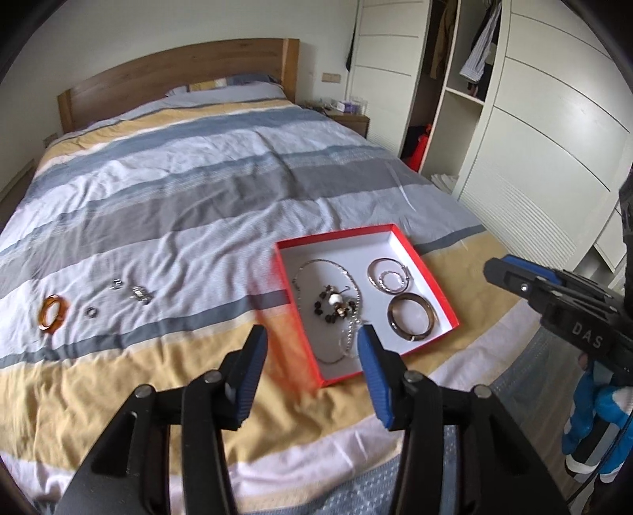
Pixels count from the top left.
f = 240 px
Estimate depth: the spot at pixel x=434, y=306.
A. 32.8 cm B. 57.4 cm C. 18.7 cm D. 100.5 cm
A
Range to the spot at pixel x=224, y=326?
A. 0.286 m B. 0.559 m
A
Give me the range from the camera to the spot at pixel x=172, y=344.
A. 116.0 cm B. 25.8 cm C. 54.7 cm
B
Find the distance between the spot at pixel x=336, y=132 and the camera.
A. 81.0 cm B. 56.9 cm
A
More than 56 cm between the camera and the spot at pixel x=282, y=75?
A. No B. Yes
B
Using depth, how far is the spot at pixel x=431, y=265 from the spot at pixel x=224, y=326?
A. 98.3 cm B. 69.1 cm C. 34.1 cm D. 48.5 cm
C
